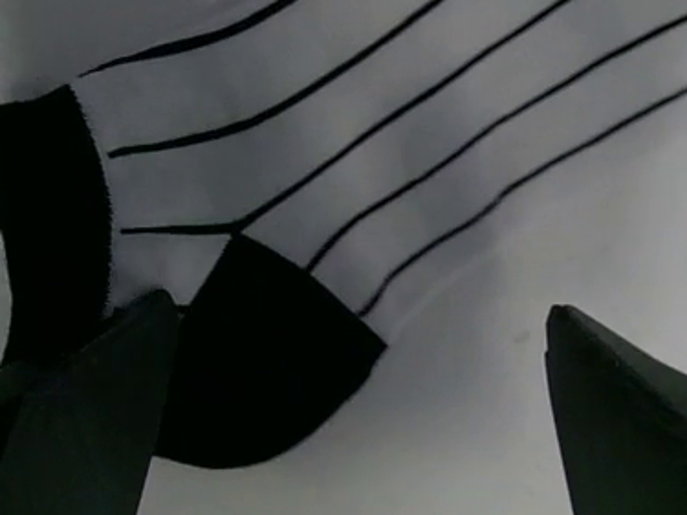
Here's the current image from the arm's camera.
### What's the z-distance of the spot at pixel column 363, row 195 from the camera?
~16.3 cm

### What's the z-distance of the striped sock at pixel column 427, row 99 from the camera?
~15.7 cm

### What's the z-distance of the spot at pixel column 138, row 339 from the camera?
~13.0 cm

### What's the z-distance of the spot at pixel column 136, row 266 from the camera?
~15.5 cm

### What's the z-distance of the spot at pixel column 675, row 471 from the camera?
~8.0 cm

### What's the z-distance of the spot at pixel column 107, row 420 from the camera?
~11.7 cm

